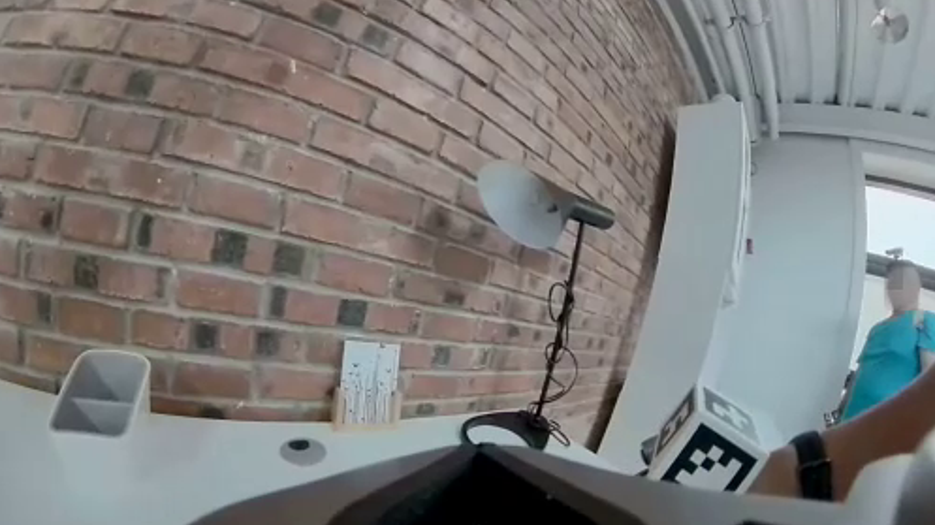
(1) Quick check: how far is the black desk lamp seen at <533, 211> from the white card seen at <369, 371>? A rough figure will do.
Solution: 358 millimeters
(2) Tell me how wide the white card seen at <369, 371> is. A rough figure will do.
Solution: 86 millimeters
